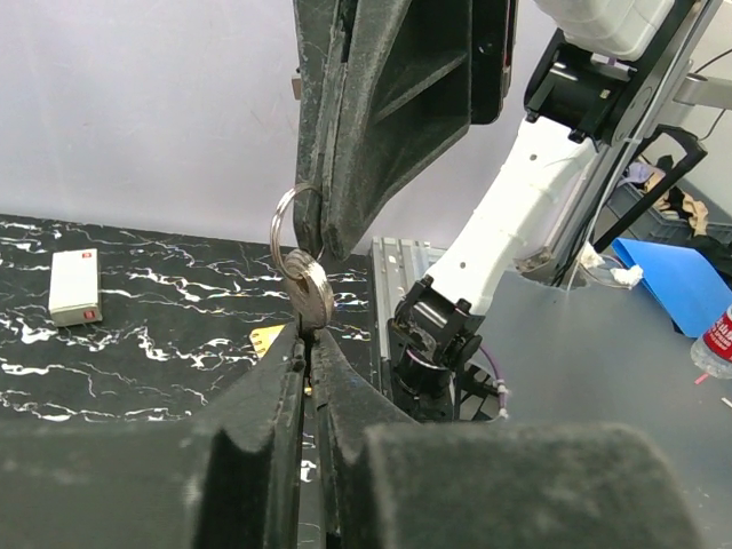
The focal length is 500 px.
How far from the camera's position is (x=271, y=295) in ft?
2.256

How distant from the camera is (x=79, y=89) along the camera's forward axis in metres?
0.635

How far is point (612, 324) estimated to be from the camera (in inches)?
30.74

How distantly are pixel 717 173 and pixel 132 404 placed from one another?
3.034m

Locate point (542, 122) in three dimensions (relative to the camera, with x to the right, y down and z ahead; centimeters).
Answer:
(16.2, -14.0, 47.7)

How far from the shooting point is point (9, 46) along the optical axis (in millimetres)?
596

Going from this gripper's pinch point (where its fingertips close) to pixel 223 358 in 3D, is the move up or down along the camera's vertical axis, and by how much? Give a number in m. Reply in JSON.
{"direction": "down", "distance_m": 0.083}

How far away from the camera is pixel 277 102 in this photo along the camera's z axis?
26.01 inches

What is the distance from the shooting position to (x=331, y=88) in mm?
122

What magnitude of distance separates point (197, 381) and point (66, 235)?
1.154 ft

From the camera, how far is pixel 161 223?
764mm

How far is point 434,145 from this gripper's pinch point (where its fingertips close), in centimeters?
7.2

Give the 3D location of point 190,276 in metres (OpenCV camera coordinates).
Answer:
(-0.252, 0.003, 0.688)

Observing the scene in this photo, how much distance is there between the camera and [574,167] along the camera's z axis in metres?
0.477

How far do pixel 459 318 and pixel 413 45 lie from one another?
37.9 cm

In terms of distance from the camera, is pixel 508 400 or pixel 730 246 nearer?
pixel 508 400

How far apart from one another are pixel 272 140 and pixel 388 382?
14.62 inches

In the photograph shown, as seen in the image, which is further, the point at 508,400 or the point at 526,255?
the point at 526,255

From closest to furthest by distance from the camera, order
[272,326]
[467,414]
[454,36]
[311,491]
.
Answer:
1. [454,36]
2. [311,491]
3. [467,414]
4. [272,326]

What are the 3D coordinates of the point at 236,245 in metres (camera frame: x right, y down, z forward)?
(-0.204, -0.045, 0.761)

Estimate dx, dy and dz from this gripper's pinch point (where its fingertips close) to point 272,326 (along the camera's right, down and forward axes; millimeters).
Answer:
(-105, 50, 495)

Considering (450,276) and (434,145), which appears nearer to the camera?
(434,145)

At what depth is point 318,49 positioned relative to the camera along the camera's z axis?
124mm

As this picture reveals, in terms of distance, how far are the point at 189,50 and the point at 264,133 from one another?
0.142 meters

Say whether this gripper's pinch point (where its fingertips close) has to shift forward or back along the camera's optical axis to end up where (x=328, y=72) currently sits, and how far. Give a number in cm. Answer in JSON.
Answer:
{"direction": "back", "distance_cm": 2.6}

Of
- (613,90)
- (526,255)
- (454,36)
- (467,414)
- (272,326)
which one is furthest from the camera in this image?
(526,255)

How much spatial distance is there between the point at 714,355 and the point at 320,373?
30.92 inches
